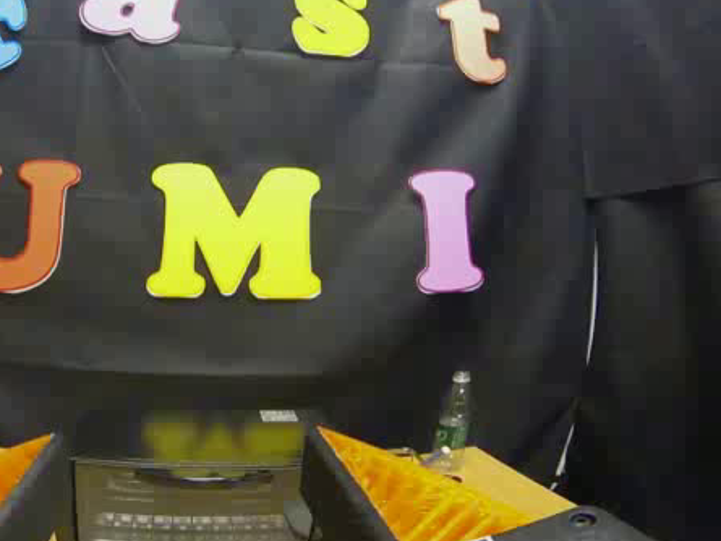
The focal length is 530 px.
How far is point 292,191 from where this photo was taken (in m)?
0.953

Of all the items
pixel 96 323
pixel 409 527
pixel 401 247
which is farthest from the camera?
pixel 401 247

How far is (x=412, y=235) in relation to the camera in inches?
40.71

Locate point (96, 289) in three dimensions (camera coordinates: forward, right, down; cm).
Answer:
(82.8, -46.1, 4.6)

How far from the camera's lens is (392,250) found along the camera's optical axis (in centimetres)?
102.1

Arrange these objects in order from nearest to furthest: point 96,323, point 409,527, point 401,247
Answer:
point 409,527, point 96,323, point 401,247

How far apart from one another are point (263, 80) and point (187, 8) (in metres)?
0.240

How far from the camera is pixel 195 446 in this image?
517 millimetres

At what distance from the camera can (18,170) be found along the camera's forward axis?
77.2cm

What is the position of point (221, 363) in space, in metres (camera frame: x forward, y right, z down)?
(0.909, -0.246, 0.197)

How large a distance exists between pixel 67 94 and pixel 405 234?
730 millimetres

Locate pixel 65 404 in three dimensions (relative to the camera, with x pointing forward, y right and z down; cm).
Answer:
(81.1, -51.7, 29.8)

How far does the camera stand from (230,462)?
0.481m

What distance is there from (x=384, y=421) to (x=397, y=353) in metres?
0.161

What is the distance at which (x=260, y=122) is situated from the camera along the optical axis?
0.937 m

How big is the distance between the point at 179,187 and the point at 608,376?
3.364ft

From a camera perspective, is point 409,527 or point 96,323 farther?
point 96,323

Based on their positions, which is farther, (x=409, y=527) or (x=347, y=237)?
(x=347, y=237)

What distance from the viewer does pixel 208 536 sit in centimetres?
47.9

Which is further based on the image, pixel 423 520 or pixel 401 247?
pixel 401 247

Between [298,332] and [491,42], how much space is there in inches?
34.94

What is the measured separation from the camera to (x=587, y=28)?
3.768 feet

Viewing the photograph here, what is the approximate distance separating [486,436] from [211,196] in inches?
32.96
